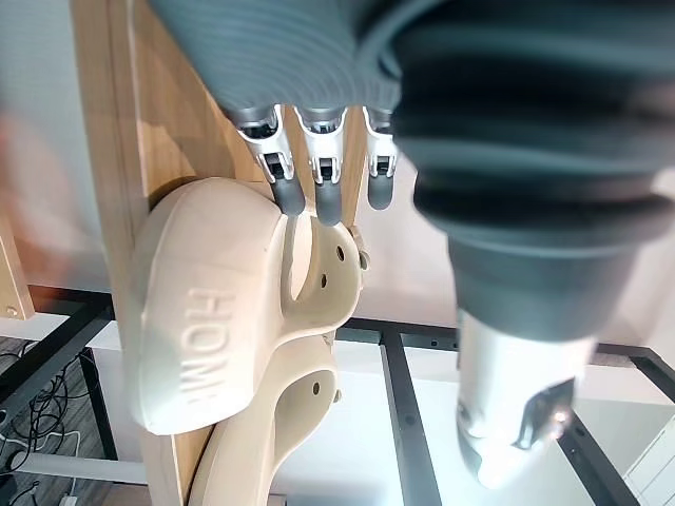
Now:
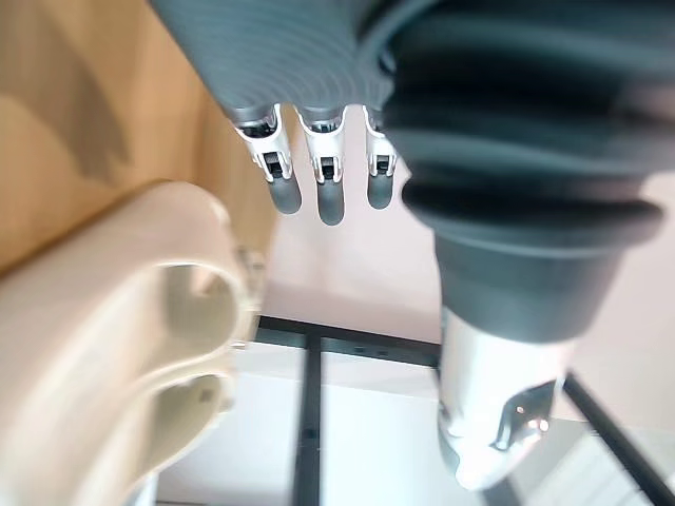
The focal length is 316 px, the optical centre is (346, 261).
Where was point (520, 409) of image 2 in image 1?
on the gripper
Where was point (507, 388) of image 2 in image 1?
on the gripper
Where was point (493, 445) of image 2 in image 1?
on the gripper
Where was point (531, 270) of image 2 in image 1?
on the gripper
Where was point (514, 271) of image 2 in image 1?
on the gripper
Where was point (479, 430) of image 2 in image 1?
on the gripper
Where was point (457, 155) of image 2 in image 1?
on the gripper
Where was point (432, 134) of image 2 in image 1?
on the gripper
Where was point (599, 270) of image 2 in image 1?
on the gripper
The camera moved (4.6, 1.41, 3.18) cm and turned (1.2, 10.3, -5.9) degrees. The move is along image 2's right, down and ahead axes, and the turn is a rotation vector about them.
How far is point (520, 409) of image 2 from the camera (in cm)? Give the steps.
Match in image 1: it moves with the camera, so can't triangulate
Estimated depth ≈ 7.3 cm
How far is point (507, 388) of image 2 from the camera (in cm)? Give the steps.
Match in image 1: it moves with the camera, so can't triangulate
Estimated depth ≈ 6.9 cm
